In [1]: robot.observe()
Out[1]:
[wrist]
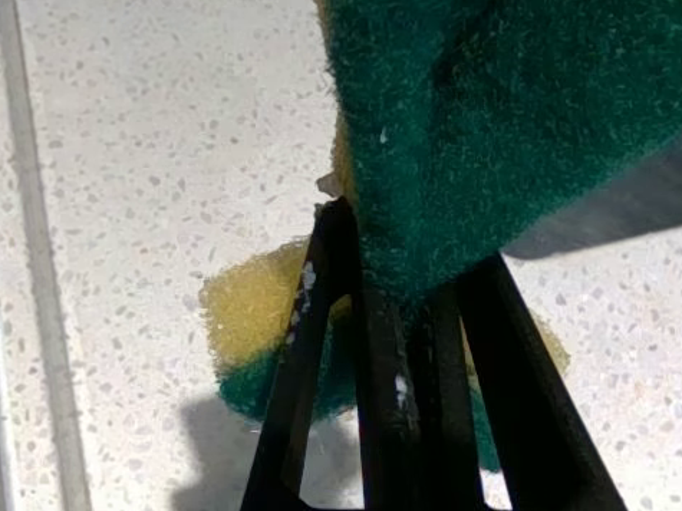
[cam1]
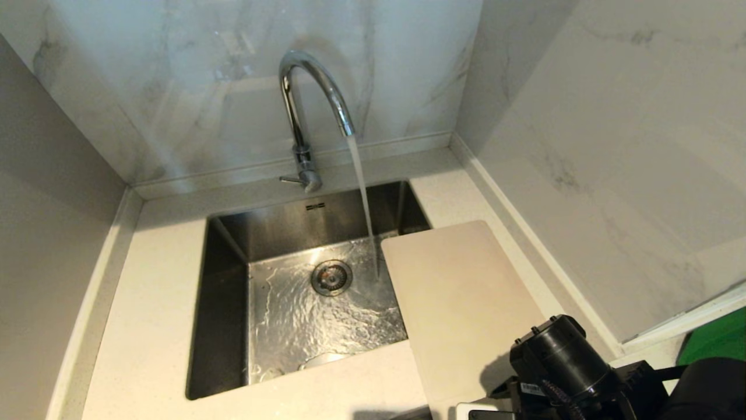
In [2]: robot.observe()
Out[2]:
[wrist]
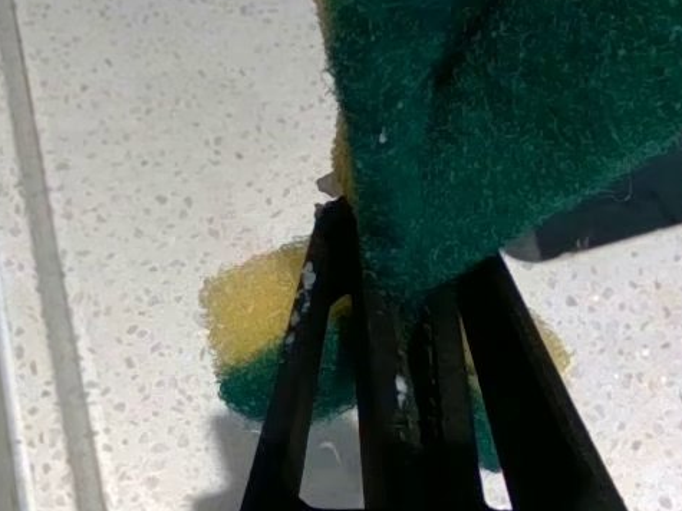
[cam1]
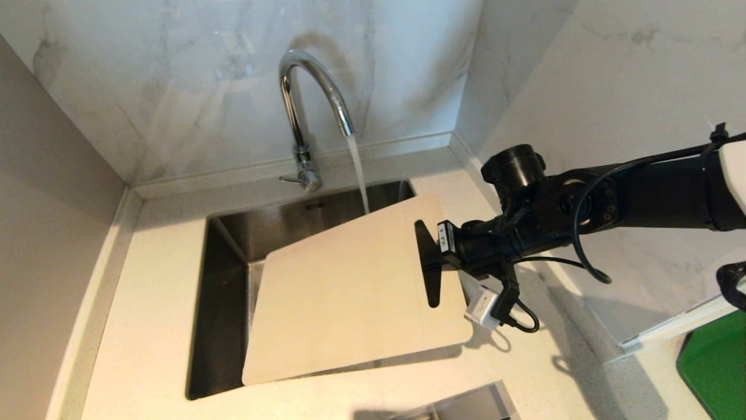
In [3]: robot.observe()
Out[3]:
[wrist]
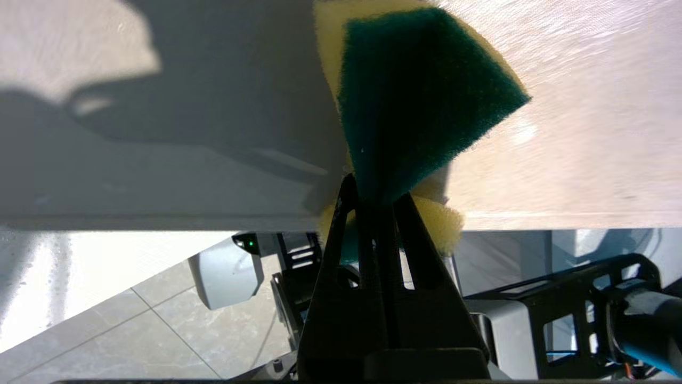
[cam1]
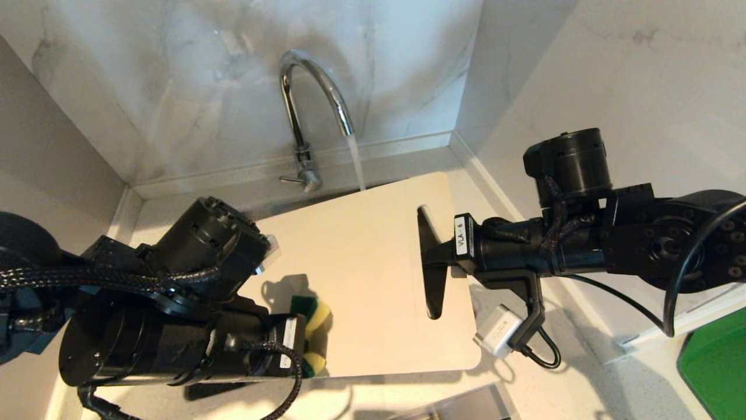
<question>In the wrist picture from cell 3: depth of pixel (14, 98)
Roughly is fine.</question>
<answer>0.20 m.</answer>
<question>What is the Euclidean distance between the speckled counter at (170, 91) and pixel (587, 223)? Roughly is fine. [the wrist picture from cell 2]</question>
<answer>I get 0.17 m.</answer>
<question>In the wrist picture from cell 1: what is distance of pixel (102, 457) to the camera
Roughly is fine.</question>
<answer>It's roughly 0.30 m from the lens.</answer>
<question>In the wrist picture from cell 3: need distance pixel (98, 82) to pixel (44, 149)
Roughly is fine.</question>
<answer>They're about 0.06 m apart.</answer>
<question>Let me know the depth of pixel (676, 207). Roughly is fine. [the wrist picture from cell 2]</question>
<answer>Roughly 0.35 m.</answer>
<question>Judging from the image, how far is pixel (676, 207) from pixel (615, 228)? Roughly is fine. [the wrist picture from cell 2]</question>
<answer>0.03 m</answer>
